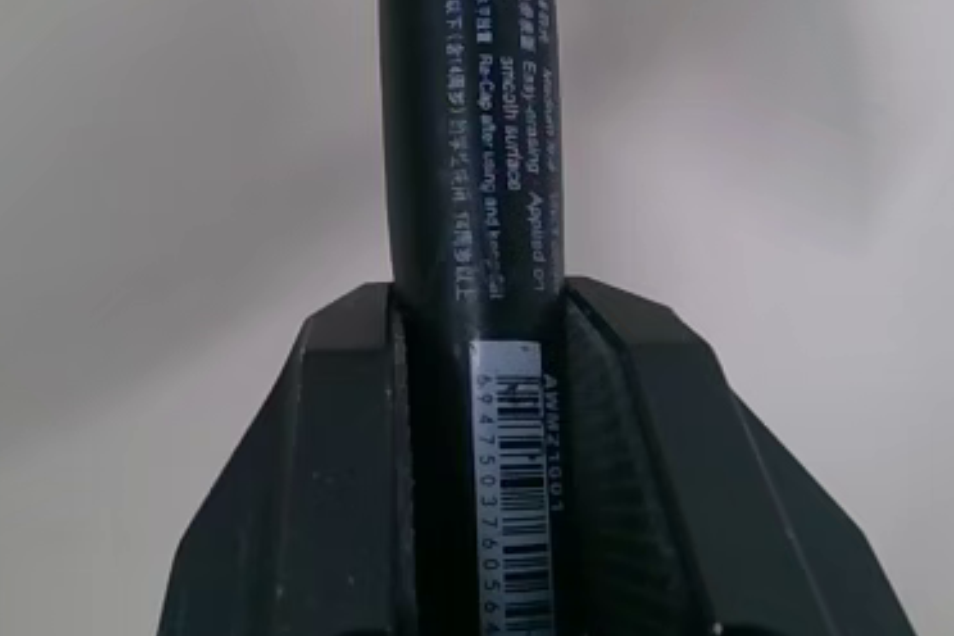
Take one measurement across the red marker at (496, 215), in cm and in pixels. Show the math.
Actual size ≈ 1.5 cm
Edges: (390, 222), (561, 212)
Size in the image = √((561 - 390)² + (222 - 212)²) = 171 px
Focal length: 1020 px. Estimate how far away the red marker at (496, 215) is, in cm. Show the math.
Distance from the camera = focal length · actual size / size in the image = 1020 · 1.5 / 171 = 8.9 cm
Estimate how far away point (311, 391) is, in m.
0.07
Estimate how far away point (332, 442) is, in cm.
6.6
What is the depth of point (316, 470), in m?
0.07
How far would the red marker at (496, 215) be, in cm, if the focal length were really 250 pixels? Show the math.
Distance from the camera = focal length · actual size / size in the image = 250 · 1.5 / 171 = 2.2 cm
